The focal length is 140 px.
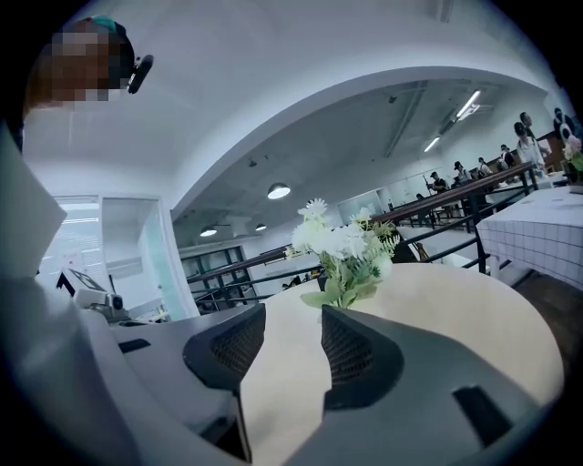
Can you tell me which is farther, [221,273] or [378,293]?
[221,273]

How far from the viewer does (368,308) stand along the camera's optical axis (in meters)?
0.361

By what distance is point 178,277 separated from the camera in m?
1.569

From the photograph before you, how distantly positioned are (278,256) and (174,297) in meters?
1.938

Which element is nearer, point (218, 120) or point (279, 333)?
point (279, 333)

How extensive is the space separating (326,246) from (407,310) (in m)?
0.326

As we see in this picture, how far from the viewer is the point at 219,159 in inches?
50.74

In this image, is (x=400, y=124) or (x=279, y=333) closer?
(x=279, y=333)

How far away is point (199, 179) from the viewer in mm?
1447

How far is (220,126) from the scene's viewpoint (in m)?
1.278

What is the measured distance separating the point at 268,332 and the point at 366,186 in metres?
5.542

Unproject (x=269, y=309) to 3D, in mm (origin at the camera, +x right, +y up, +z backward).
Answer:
(-108, -356, -592)

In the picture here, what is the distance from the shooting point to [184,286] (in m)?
1.608

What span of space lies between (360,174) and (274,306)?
553.3cm

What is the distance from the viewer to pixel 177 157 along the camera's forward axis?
5.392ft

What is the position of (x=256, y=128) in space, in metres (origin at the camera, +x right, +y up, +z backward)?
(-0.339, 0.999, -1.097)

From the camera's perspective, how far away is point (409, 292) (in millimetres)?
336

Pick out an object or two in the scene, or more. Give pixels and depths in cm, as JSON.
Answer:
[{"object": "flowers", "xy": [344, 242], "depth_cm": 18.7}]
